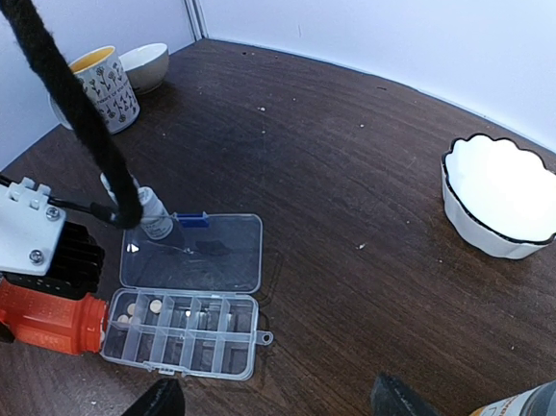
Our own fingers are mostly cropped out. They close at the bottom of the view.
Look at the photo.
Question: Nearer to the end effector: the orange bottle at (57,324) or the white scalloped bowl at (508,207)?
Answer: the orange bottle

